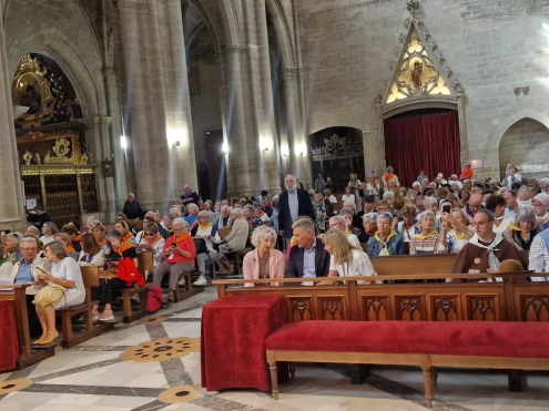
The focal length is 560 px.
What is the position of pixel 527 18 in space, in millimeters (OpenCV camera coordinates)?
(8778, -6506, 19467)

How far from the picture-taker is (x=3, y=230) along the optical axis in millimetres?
9079

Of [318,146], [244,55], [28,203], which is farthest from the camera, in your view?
[318,146]

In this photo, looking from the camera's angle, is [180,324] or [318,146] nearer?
[180,324]

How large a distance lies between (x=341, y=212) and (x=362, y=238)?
1420 millimetres

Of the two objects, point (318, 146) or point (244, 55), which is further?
point (318, 146)

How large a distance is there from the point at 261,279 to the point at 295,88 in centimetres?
1864

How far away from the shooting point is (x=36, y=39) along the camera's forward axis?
1751 centimetres

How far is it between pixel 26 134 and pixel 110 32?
4685 millimetres

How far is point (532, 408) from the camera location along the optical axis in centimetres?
372

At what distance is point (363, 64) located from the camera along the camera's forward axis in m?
21.9

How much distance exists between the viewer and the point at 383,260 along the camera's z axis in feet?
17.8

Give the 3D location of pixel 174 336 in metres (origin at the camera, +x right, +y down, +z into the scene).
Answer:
(-1.12, 1.46, 6.28)

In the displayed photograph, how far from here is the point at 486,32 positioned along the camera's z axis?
20.0 meters

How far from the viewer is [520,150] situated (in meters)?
20.2

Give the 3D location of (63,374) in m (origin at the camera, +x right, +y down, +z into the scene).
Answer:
(-1.99, 1.60, 5.30)

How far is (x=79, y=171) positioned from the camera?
17840 millimetres

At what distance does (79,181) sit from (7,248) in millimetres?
10883

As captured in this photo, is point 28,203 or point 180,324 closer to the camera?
point 180,324

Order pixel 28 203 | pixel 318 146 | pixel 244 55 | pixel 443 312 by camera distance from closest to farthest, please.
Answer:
pixel 443 312 → pixel 28 203 → pixel 244 55 → pixel 318 146

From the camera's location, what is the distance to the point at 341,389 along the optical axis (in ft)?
14.4

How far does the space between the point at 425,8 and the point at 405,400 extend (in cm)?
1947

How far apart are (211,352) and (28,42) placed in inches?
625
